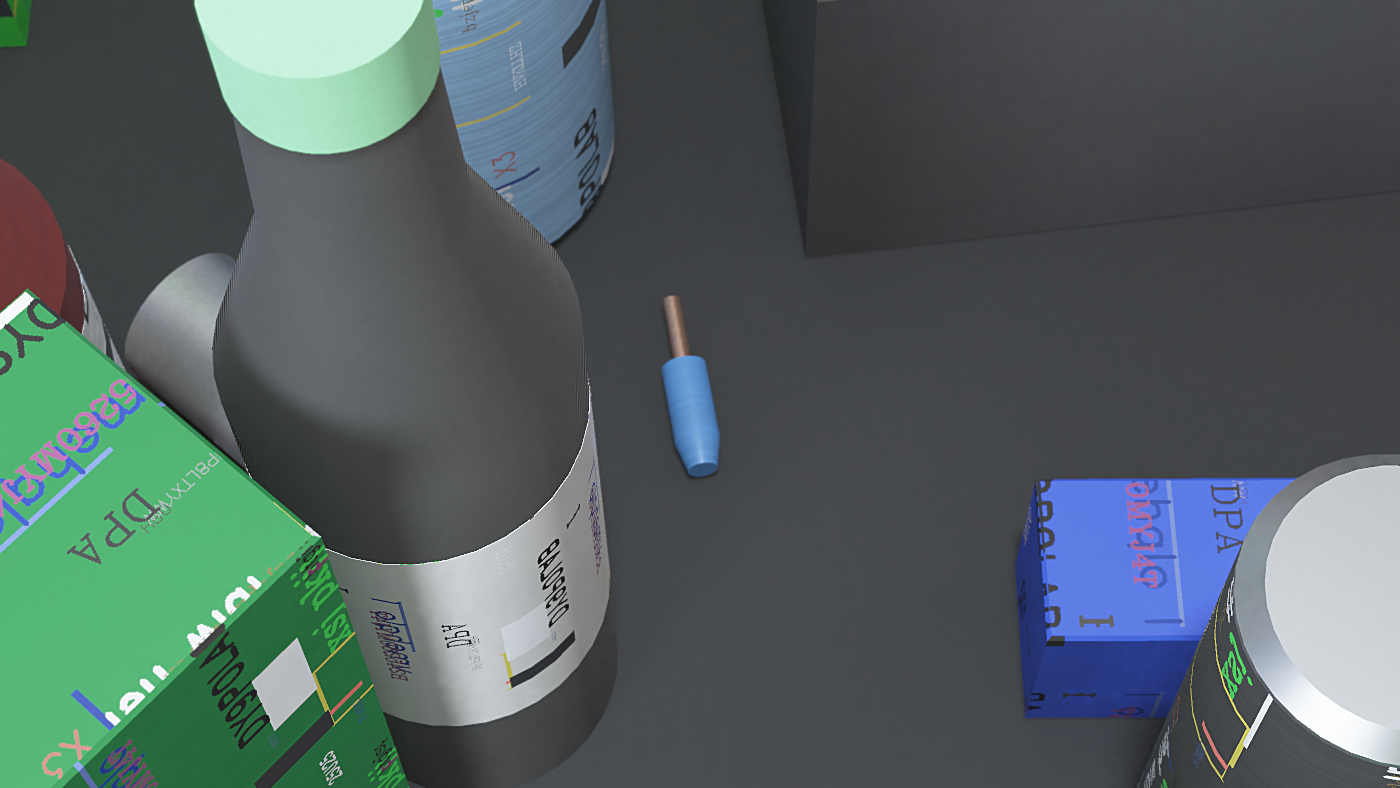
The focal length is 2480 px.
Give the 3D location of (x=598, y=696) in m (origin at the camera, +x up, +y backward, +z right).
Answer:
(-0.062, -0.505, -0.021)

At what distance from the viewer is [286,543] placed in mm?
360

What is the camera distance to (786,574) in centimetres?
53.2

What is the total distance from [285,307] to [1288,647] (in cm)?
16.0

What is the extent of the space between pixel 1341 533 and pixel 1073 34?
0.15 meters

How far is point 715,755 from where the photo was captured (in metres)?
0.51

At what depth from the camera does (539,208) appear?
1.803ft

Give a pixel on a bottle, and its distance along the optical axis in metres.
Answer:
(414, 389), 0.372 metres

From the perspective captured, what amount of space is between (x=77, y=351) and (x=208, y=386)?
148 mm

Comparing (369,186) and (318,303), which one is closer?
(369,186)

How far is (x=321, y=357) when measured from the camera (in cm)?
36.9

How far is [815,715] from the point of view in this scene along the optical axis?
0.52 metres

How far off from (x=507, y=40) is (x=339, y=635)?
15.1 centimetres

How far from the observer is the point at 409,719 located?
0.47 meters

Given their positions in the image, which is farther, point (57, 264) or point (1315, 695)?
point (57, 264)

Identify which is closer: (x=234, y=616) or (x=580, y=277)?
(x=234, y=616)

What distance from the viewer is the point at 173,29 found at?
23.68 inches

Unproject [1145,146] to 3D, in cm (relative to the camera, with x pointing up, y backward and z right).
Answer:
(5.4, -54.4, 9.8)
